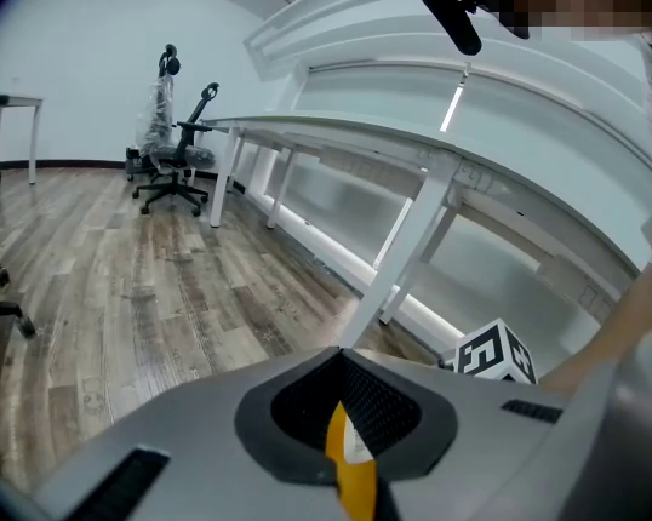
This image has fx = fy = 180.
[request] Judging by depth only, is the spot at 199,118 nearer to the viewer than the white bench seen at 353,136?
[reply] No
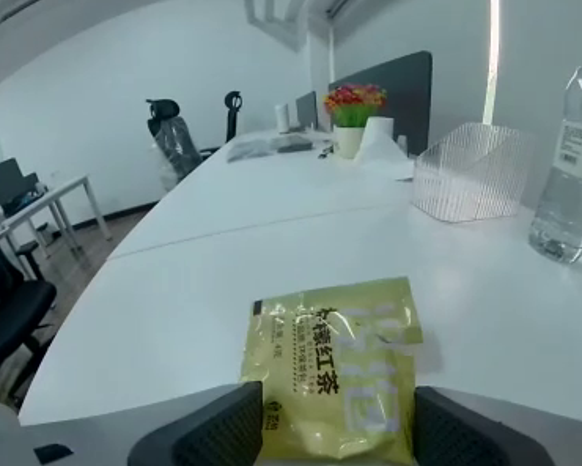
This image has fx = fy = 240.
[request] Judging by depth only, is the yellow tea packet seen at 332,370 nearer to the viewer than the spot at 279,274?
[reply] Yes
